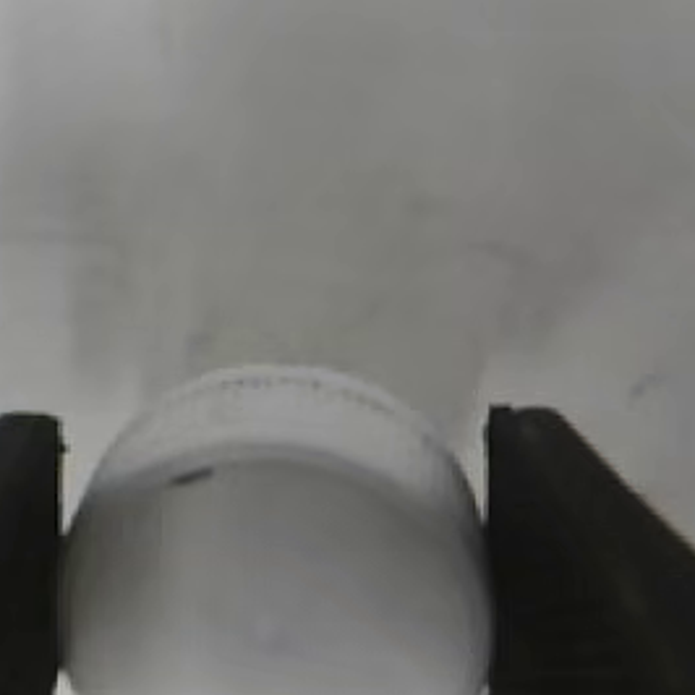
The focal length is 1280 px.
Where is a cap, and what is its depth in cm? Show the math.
Position in the image: (275, 630)
Endpoints: (61, 589), (487, 589)
Apparent size = 487 - 61 = 426 px
Actual size ≈ 3.6 cm
Depth = focal length × actual size / apparent size = 1280 × 3.6 / 426 = 10.8 cm
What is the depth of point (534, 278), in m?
0.132
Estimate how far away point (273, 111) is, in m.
0.129
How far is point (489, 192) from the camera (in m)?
0.130
